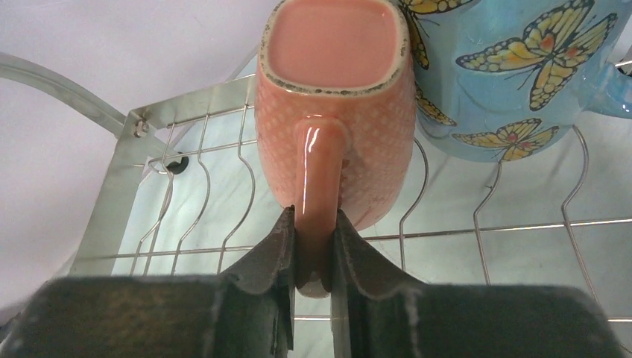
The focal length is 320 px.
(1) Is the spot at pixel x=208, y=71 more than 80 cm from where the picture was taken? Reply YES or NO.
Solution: NO
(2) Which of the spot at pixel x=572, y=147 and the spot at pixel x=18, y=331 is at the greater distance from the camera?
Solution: The spot at pixel x=572, y=147
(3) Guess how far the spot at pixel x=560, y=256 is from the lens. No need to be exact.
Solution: 18 cm
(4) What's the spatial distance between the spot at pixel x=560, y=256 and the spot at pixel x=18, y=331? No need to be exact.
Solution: 22 cm
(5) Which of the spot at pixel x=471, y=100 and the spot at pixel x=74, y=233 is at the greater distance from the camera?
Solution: The spot at pixel x=74, y=233
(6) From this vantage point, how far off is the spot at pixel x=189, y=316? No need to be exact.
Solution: 3 cm
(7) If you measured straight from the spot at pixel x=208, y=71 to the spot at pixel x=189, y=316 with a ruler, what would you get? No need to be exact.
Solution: 44 cm
